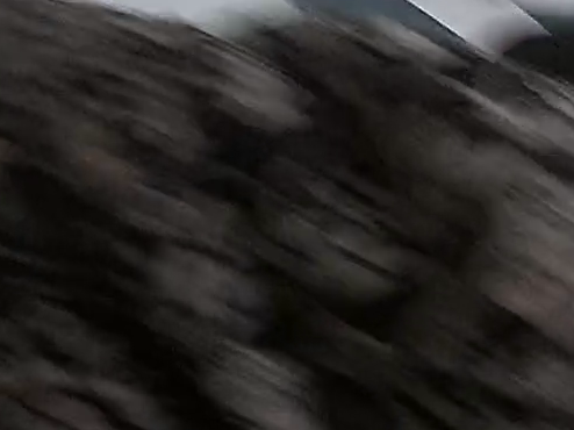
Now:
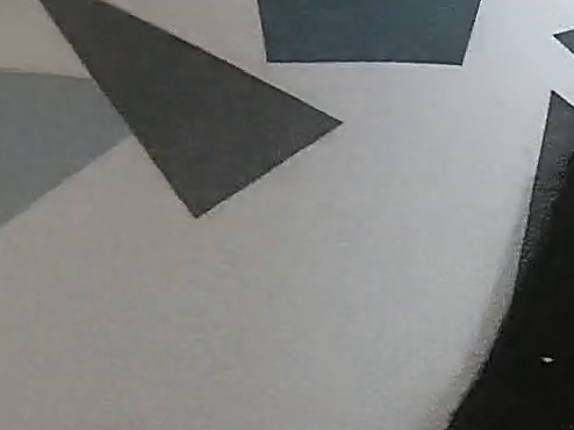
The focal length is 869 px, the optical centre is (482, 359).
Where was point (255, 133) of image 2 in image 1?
out of view
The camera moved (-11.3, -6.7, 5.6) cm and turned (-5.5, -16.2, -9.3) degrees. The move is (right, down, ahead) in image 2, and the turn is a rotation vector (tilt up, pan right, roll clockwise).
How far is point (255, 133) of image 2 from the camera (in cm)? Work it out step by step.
In image 1: out of view, so can't triangulate
Depth by eye ≈ 22.4 cm
